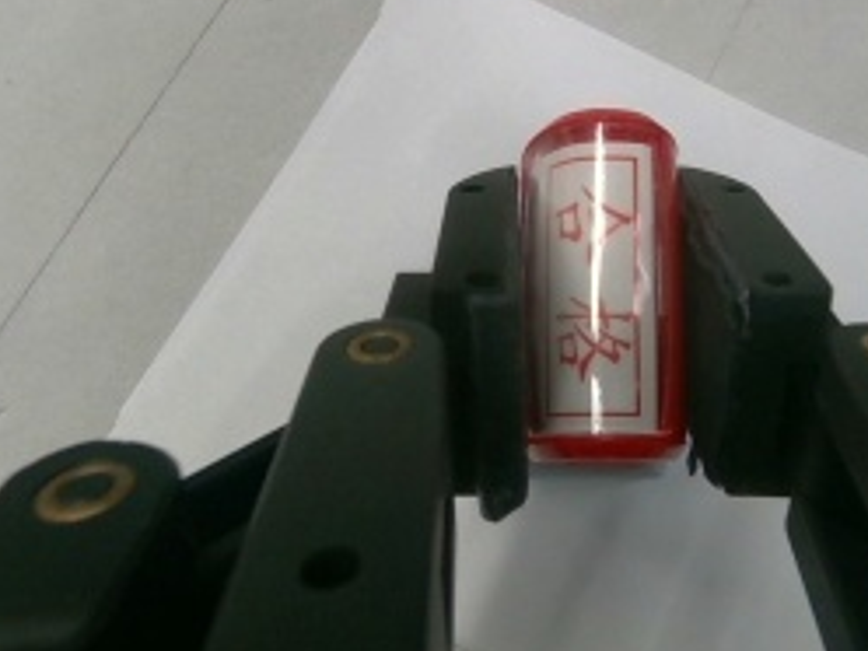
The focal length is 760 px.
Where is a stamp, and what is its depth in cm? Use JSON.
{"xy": [600, 281], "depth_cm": 10.3}
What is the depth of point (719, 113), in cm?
14.0
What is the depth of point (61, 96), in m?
0.145
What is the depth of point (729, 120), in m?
0.140
